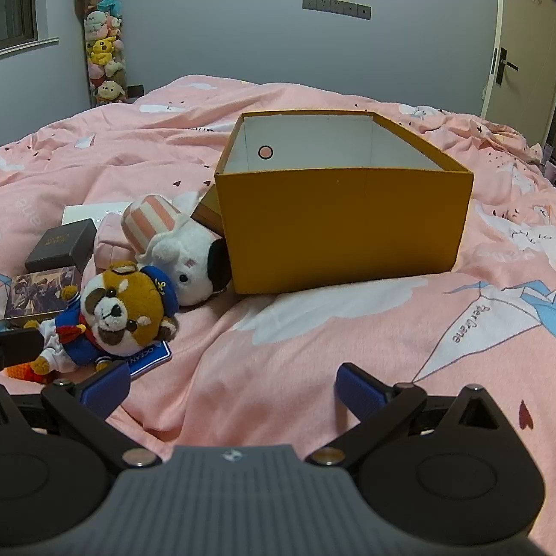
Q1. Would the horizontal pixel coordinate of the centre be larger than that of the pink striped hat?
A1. yes

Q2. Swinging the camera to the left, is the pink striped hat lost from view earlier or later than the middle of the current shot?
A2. later

